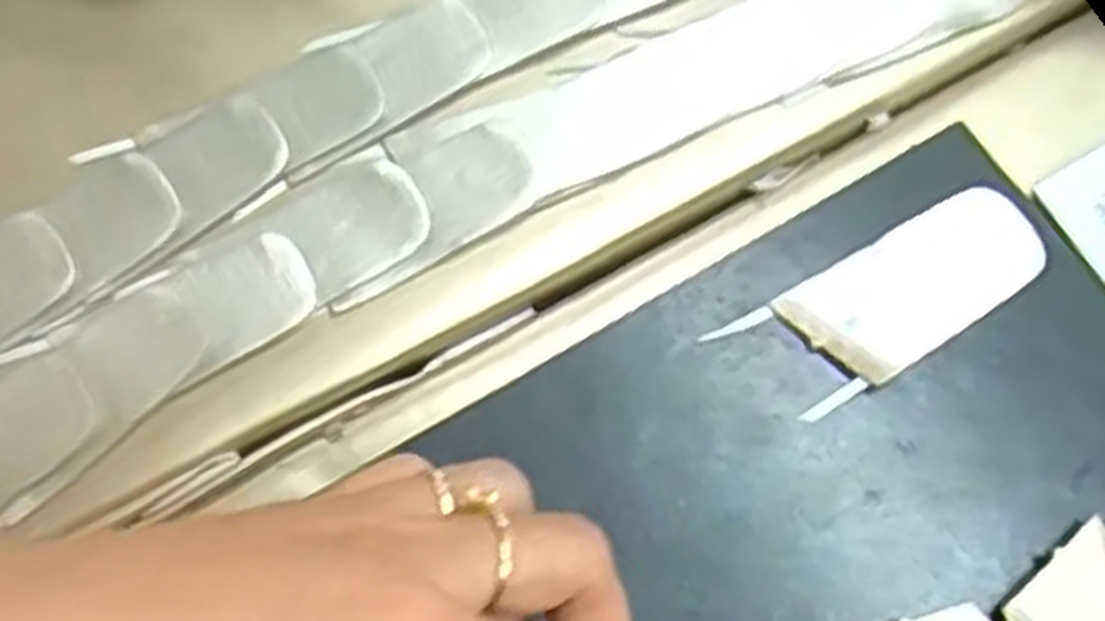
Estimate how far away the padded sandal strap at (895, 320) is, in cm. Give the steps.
Edges: (708, 344), (987, 187)
Physical size ≈ 8.3 cm
Size in the image = √((987 - 708)² + (344 - 187)²) = 320 px
Focal length ≈ 1200 px
Distance = focal length × physical size / size in the image = 1200 × 8.3 / 320 = 31.1 cm
